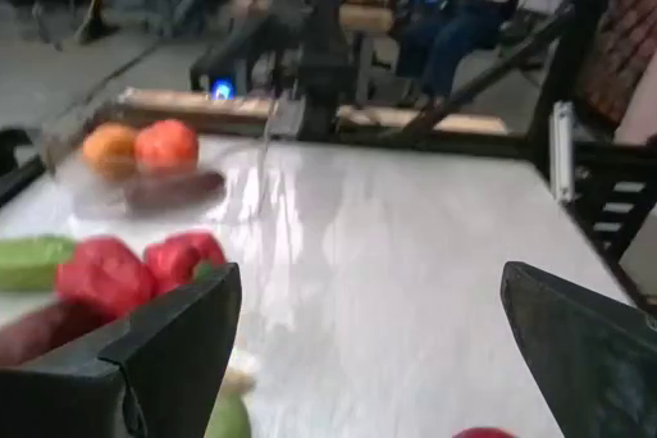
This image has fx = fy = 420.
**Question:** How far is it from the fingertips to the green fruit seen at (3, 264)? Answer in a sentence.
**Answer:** The fingertips are 0.405 metres from the green fruit seen at (3, 264).

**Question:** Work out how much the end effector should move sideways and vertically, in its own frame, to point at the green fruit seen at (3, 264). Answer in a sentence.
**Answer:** The alignment correction needed for the green fruit seen at (3, 264) in the tool frame is 0.309 metres to the left and 0.115 metres down.

